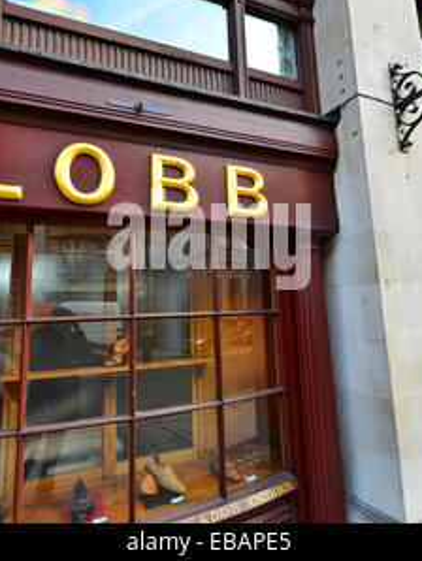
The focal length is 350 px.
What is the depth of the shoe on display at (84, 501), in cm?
251.1
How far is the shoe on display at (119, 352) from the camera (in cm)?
295.1
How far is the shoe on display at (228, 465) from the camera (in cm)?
294.1
